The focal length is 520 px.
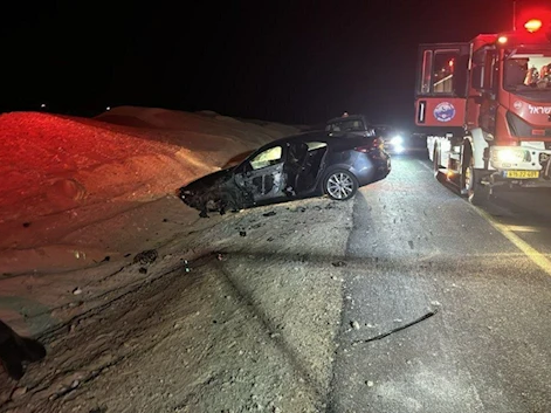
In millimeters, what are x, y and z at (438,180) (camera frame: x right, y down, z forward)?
(4370, -691, 13882)

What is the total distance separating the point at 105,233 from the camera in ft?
28.2

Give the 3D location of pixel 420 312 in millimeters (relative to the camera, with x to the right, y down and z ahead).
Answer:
(1386, 1017, 4937)

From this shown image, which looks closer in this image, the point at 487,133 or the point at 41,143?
the point at 487,133

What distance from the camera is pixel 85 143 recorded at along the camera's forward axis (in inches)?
563

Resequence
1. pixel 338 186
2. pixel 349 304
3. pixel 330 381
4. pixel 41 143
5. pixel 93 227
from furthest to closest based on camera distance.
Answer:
pixel 41 143 > pixel 338 186 > pixel 93 227 > pixel 349 304 > pixel 330 381

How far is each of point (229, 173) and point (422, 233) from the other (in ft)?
13.1

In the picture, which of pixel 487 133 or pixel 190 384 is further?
pixel 487 133

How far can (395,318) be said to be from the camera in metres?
4.83

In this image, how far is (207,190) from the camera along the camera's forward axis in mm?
10109

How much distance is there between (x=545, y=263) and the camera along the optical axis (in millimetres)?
6247

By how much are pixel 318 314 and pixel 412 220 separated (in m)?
4.43

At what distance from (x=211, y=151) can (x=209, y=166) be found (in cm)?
289

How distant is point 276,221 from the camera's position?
9117mm

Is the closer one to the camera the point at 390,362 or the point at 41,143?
the point at 390,362

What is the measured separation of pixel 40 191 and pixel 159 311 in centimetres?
654

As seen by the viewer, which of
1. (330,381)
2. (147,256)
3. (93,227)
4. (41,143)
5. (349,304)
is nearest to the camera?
(330,381)

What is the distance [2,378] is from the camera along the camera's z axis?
419cm

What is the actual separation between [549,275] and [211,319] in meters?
3.82

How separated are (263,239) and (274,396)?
4.43 m

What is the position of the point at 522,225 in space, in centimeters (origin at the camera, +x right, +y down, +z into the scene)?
(399, 30, 835)

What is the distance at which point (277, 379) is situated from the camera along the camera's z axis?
383cm

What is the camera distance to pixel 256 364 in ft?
13.3
